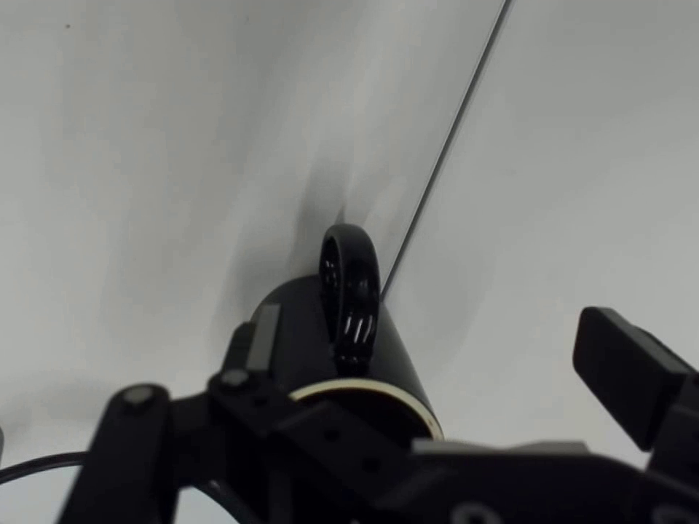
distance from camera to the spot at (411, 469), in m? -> The scene depth at the spot at (411, 469) is 0.08 m.
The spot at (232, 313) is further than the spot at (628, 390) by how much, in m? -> The spot at (232, 313) sits deeper in the scene than the spot at (628, 390), by 0.16 m.
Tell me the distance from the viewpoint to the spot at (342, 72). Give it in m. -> Relative to the camera, the spot at (342, 72) sits at a depth of 0.25 m.
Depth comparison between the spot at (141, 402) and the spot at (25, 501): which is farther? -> As for the spot at (141, 402) and the spot at (25, 501), the farther away is the spot at (25, 501).
